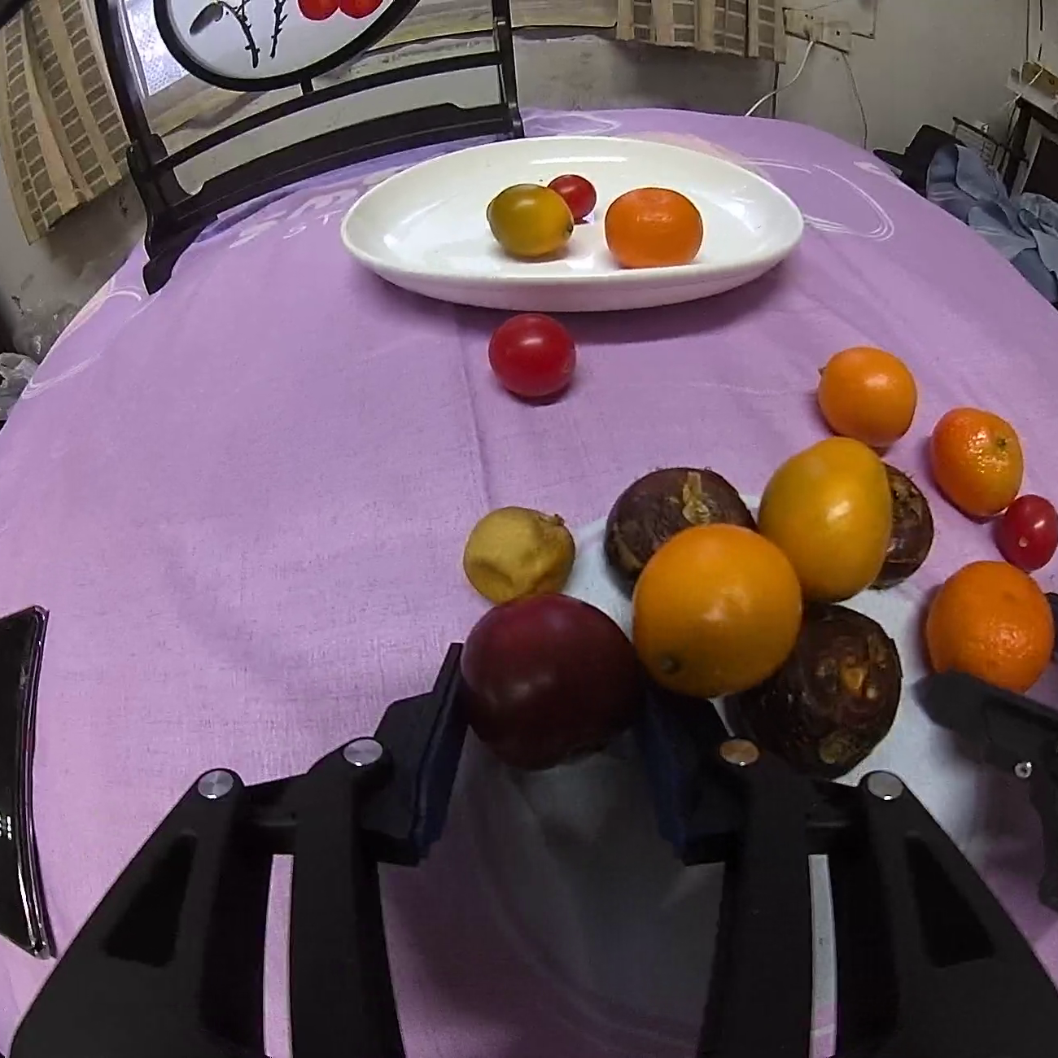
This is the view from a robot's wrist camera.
The breadth of the red cherry tomato @ <531, 351> is about 2.8 centimeters.
Depth-wise, of the red cherry tomato @ <531, 351> and the orange @ <716, 601>, the nearer is the orange.
The distance between the lens and the white plate @ <417, 229> is 25.3 centimeters.
